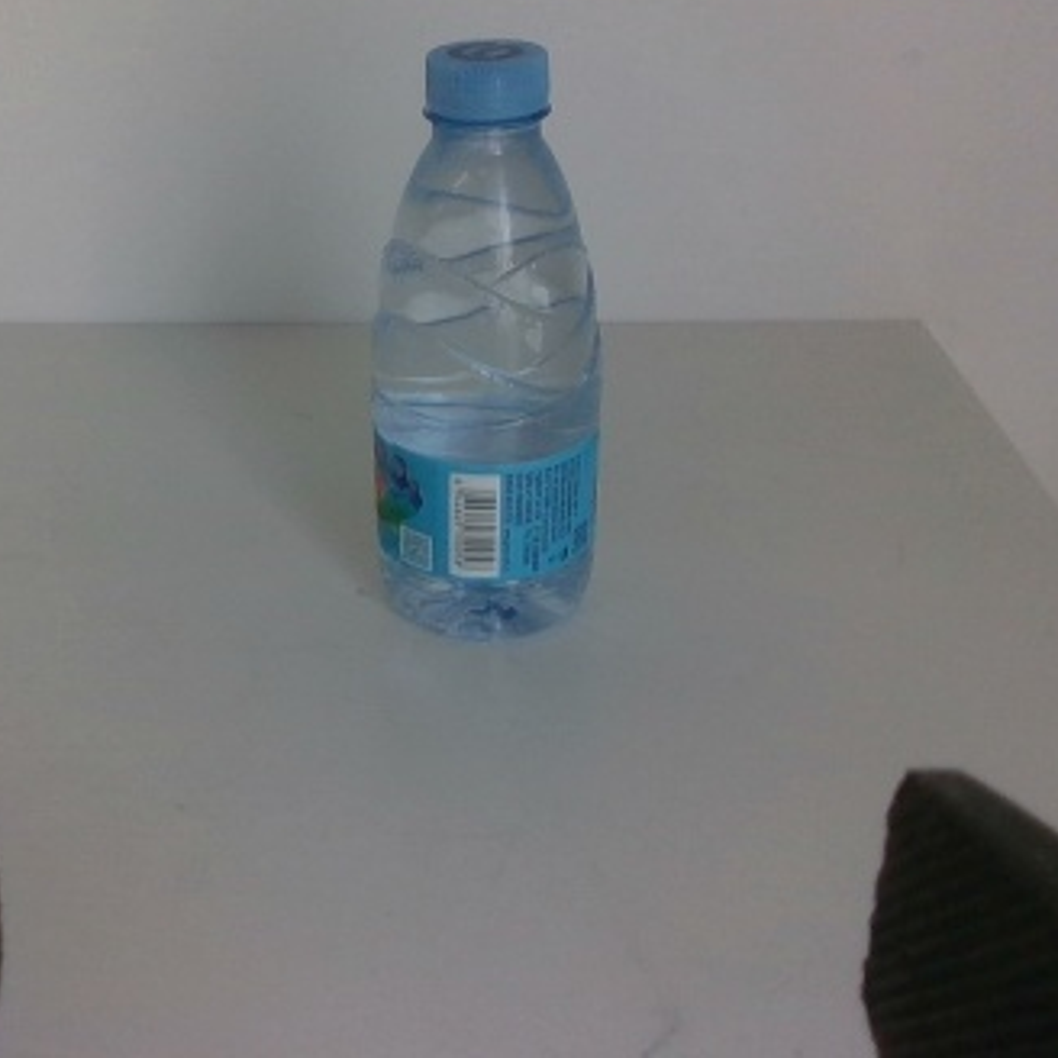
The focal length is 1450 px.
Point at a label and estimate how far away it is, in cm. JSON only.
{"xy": [485, 501], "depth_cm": 38.3}
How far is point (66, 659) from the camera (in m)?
0.42
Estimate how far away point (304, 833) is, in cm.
35.2
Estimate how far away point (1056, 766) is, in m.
0.37
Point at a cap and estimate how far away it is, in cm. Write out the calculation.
Location: (488, 75)
Opposite edges: (427, 82), (549, 82)
Apparent span = 549 - 427 = 122 px
Physical span ≈ 3.0 cm
Distance = focal length * physical span / apparent span = 1450 * 3.0 / 122 = 35.7 cm
